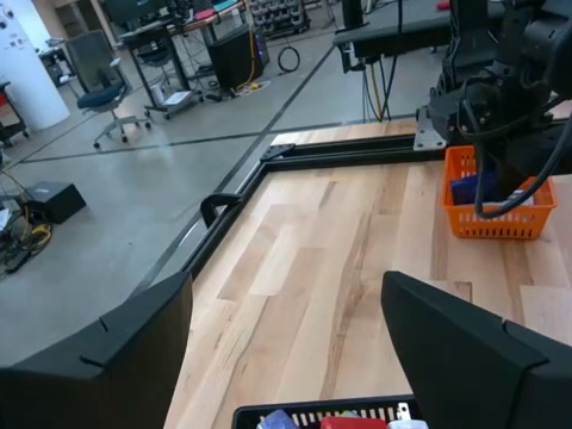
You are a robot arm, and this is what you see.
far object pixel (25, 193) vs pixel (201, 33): pixel (201, 33)
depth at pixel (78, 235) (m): 2.80
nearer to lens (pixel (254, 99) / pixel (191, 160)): pixel (191, 160)
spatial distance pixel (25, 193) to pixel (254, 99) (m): 2.55
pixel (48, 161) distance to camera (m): 4.61
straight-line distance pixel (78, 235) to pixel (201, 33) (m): 3.20
